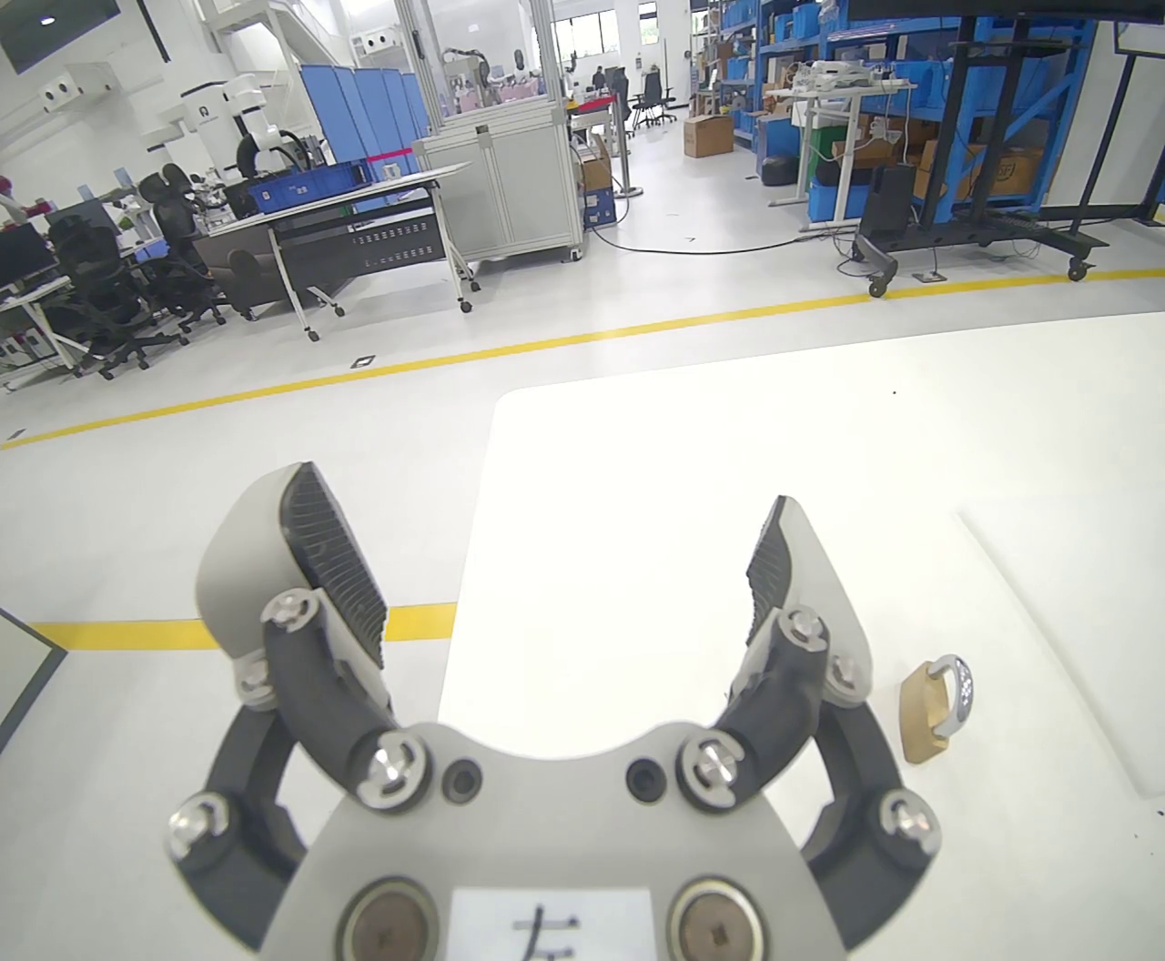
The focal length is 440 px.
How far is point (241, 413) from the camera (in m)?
2.066
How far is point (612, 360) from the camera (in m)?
1.886
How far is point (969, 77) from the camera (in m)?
1.606
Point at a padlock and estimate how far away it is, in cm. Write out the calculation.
Pixel: (928, 719)
Edges: (936, 661), (936, 754)
Apparent size = 754 - 661 = 93 px
Real size ≈ 4.6 cm
Depth = focal length * real size / apparent size = 440 * 4.6 / 93 = 21.8 cm
